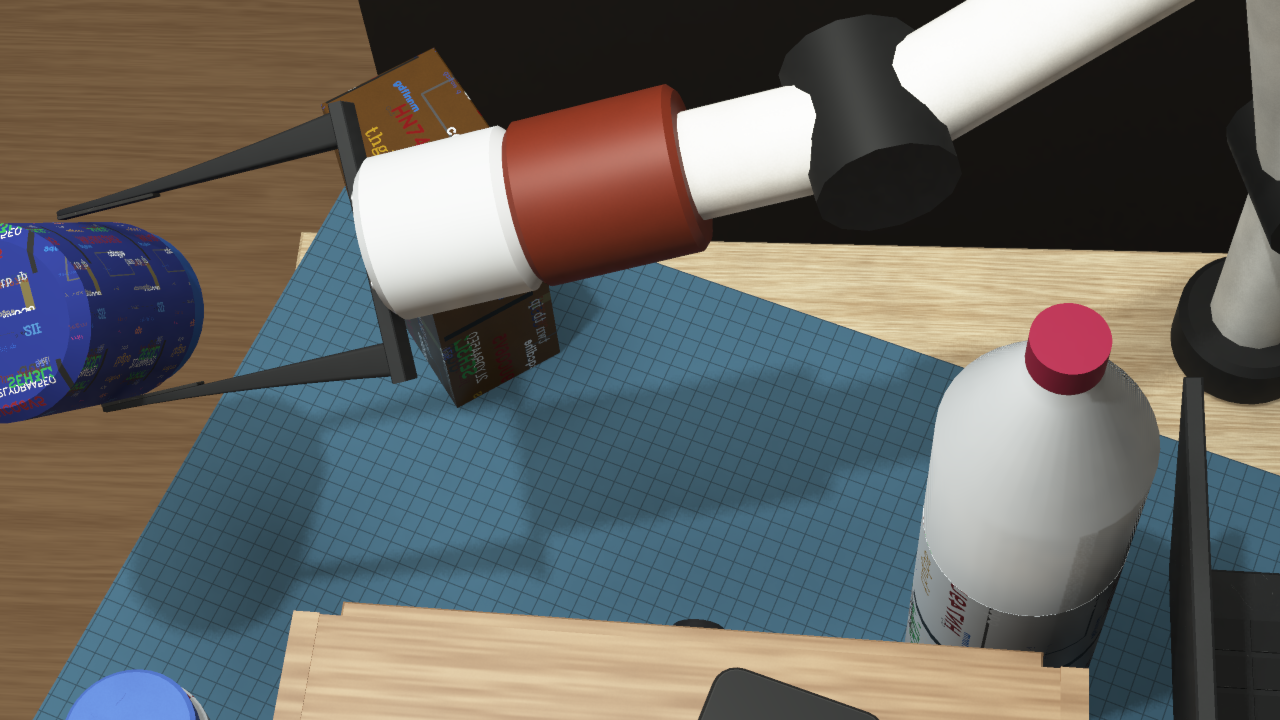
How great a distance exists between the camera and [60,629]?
1.976 meters

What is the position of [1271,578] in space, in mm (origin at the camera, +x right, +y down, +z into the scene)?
(307, 106, 1072)

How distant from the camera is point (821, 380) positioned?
1152mm

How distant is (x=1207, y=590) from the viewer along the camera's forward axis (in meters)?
0.867

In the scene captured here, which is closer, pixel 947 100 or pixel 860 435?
pixel 947 100

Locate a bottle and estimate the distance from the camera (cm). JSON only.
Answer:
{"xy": [1033, 494], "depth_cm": 84.0}

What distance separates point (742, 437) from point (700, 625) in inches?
6.90

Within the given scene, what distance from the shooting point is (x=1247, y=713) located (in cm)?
103.9

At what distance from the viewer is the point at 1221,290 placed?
109.6 centimetres

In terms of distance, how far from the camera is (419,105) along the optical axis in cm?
105.6

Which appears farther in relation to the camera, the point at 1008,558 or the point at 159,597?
the point at 159,597

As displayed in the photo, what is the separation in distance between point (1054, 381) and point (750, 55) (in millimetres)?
661

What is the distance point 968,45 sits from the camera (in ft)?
2.675

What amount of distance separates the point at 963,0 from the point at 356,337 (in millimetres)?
449

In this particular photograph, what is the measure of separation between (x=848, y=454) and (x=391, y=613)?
0.298 meters

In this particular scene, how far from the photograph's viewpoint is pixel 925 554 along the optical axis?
0.946 metres

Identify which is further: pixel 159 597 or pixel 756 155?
pixel 159 597

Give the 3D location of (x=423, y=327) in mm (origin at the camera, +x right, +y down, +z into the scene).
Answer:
(-110, -16, 1119)
